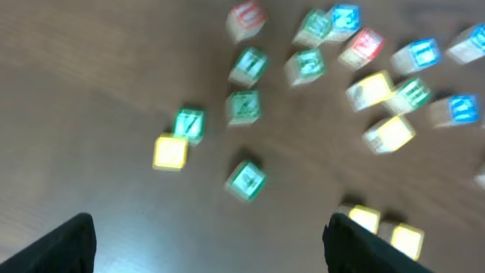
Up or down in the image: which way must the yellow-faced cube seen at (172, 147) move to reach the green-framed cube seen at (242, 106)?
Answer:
up
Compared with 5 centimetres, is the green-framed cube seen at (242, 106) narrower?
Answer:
Yes
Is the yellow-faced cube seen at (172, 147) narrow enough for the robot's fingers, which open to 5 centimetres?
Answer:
Yes
